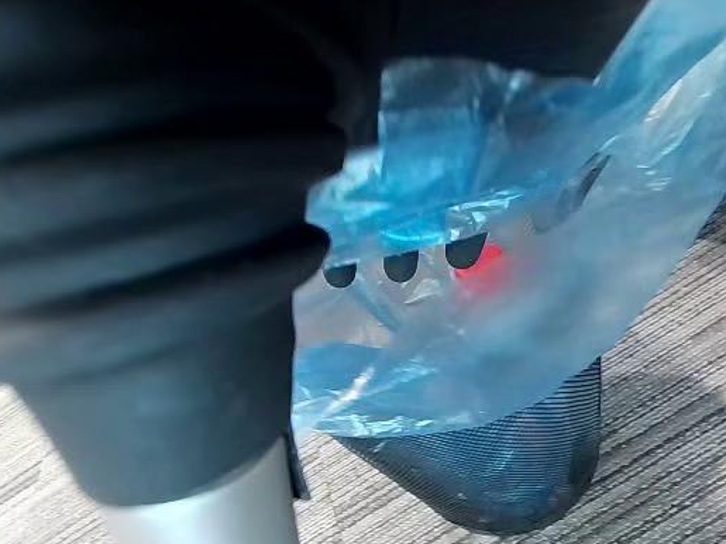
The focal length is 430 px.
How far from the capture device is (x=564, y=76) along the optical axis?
0.079 m

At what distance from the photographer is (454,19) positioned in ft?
0.184

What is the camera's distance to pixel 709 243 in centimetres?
39.8

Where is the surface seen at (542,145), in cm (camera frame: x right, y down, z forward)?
(4.9, -3.4, 11.7)

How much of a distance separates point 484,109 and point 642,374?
34.7cm

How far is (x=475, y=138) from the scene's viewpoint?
11.1cm

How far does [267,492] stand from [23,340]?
3.7 cm

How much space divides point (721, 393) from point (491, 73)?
1.190ft

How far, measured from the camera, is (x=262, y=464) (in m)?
0.060

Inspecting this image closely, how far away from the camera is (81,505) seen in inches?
21.55

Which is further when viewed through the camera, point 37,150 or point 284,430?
point 284,430

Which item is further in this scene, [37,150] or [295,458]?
[295,458]

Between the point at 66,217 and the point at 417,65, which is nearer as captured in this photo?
the point at 66,217

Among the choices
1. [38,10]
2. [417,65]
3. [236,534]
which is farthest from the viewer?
[417,65]

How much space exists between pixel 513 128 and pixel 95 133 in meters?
0.100

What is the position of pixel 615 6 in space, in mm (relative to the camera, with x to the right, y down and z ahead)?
(40, -42, 68)

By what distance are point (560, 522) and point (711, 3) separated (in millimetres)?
342

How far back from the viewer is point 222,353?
51mm

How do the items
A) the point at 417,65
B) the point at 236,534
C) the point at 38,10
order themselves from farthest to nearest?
the point at 417,65 → the point at 236,534 → the point at 38,10

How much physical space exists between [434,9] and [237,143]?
0.030 meters

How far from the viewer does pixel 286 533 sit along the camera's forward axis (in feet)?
0.223

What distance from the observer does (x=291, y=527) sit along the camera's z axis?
0.069 m

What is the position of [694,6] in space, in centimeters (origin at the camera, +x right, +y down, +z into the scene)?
(8.9, -7.1, 11.4)
